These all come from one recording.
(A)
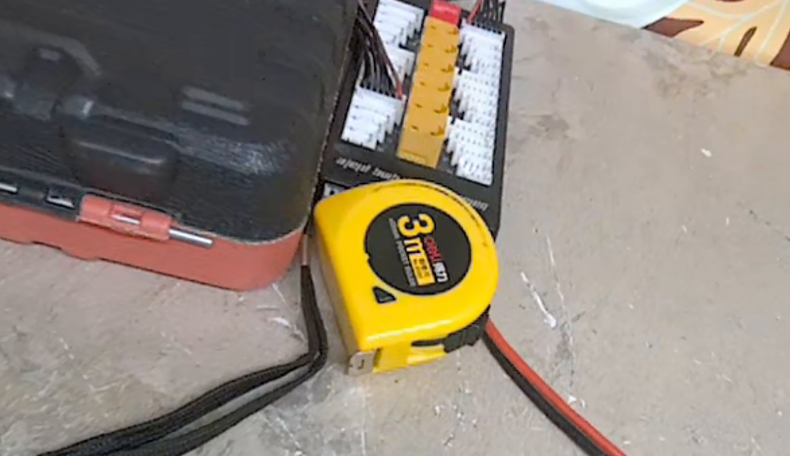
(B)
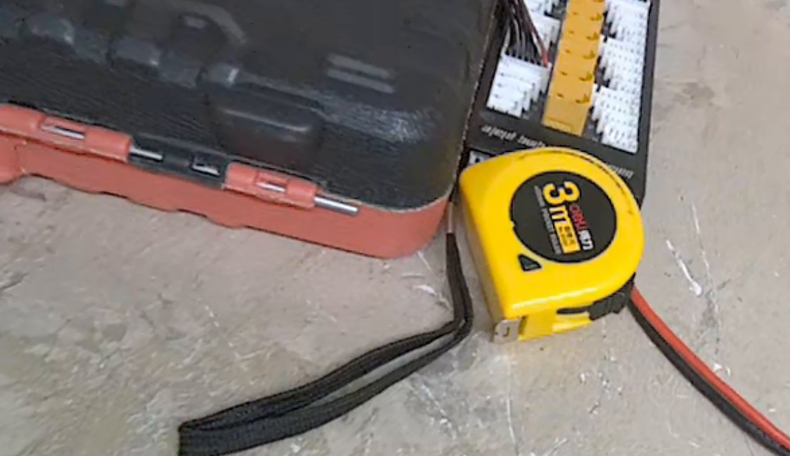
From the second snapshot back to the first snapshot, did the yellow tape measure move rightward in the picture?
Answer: no
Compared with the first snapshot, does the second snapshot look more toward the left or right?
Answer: left
